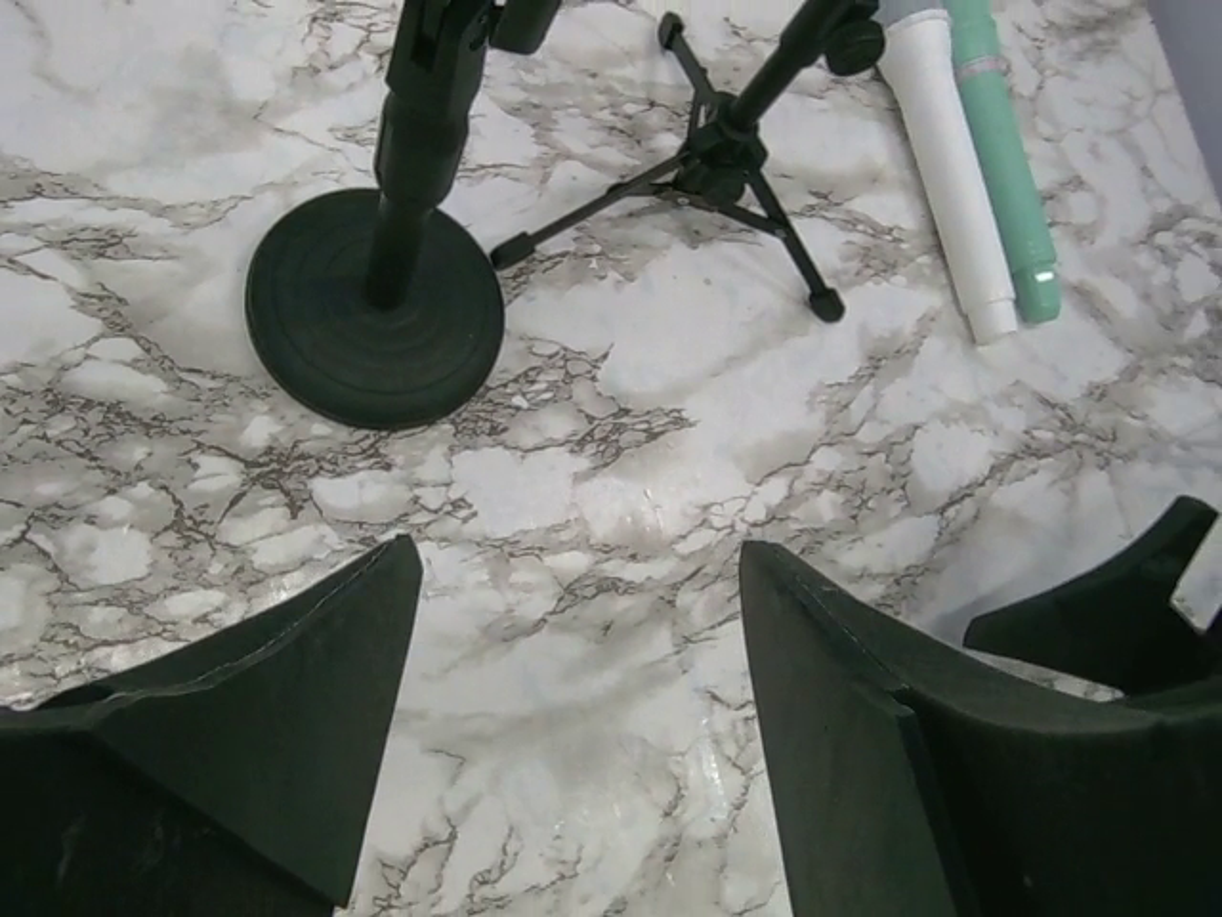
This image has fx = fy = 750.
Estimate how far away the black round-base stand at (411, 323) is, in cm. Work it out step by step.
Physical span: about 10.7 cm
Opposite edges: (251, 271), (500, 352)
Apparent span = sqrt((500 - 251)^2 + (352 - 271)^2) = 262 px
Depth = focal length * physical span / apparent span = 750 * 10.7 / 262 = 30.6 cm
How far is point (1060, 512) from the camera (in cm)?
47.3
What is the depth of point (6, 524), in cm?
26.7
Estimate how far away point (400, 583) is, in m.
0.134
